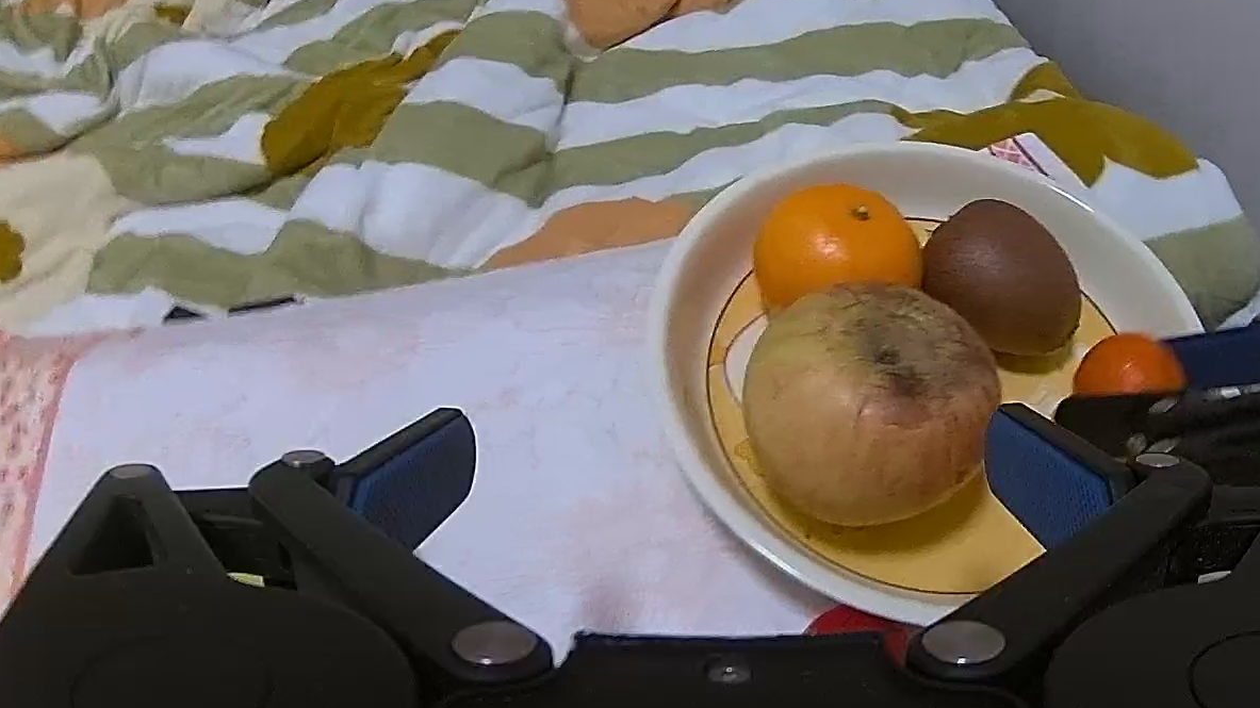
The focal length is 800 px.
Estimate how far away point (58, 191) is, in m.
0.537
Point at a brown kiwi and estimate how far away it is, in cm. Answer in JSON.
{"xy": [988, 263], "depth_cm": 27.0}
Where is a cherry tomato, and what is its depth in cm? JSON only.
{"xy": [1125, 364], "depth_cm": 21.0}
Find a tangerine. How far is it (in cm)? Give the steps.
Location: (823, 234)
Edges: (753, 255), (911, 227)
Apparent size = √((911 − 753)² + (255 − 227)²) = 160 px
Real size ≈ 5.5 cm
Depth = focal length × real size ÷ apparent size = 800 × 5.5 ÷ 160 = 27.5 cm
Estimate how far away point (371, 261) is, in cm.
51.7
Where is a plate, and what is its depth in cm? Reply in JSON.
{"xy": [923, 565], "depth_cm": 22.3}
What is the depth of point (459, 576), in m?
0.219
